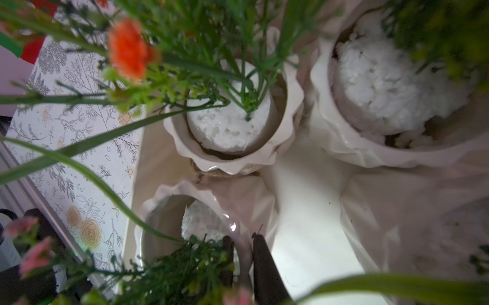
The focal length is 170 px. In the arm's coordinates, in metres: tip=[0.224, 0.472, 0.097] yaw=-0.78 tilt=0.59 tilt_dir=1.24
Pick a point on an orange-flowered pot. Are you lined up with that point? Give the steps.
Orange-flowered pot: at (230, 119)
Where the gripper would land: (242, 247)
Error right in the image ≈ -0.010 m
Error up in the image ≈ 0.069 m
Image right, in the arm's axes = (cos(yaw), sin(yaw)) = (cos(-0.78), sin(-0.78)) = (0.711, -0.703)
Image up, in the arm's axes = (-sin(yaw), cos(yaw)) = (0.703, 0.711)
Move = error right * image right + error up * image up = -0.010 * (0.711, -0.703) + 0.069 * (0.703, 0.711) = (0.041, 0.056) m
Goal = tip + move = (0.224, 0.472) + (0.041, 0.056) = (0.265, 0.528) m
Length of the move = sqrt(0.041^2 + 0.056^2) = 0.069 m
Lined up (within 0.02 m)? 0.069 >= 0.02, so no
